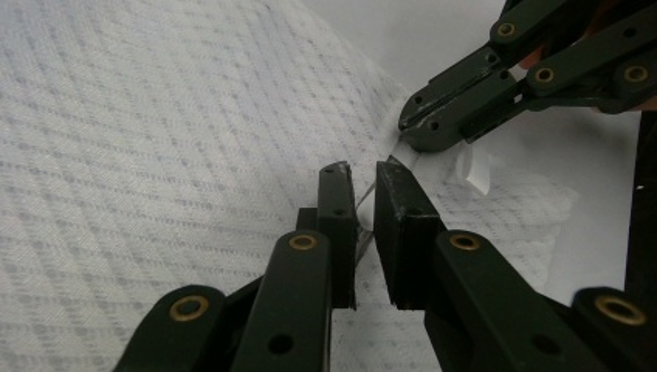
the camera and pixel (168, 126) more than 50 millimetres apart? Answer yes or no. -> Yes.
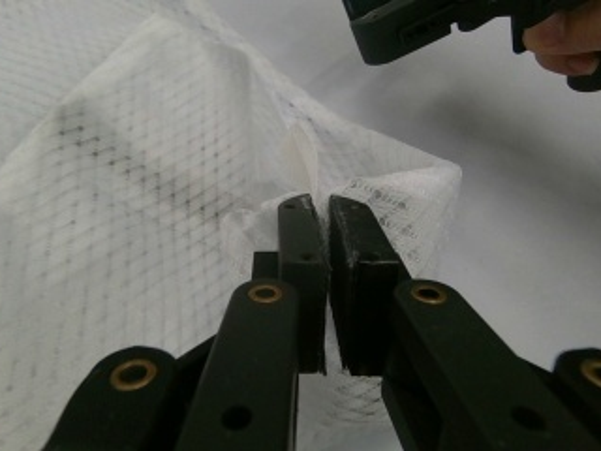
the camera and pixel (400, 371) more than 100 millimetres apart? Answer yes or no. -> No.
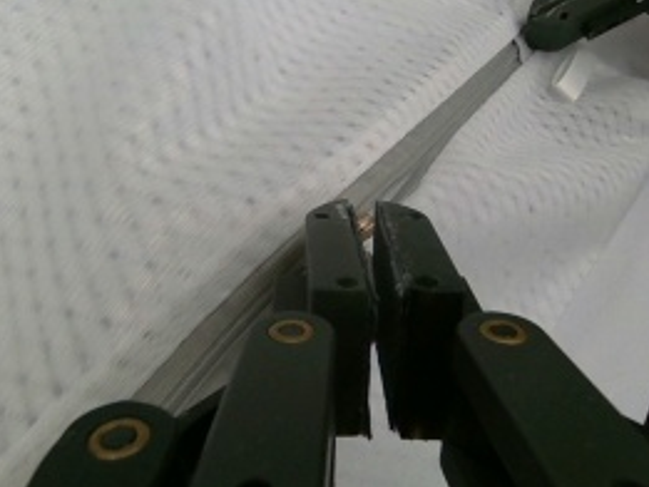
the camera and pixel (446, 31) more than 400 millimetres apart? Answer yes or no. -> No.
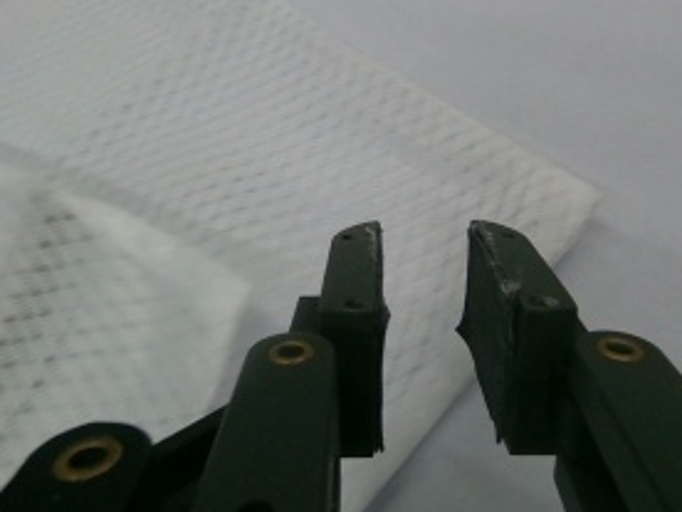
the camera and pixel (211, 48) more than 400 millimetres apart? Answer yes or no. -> No.
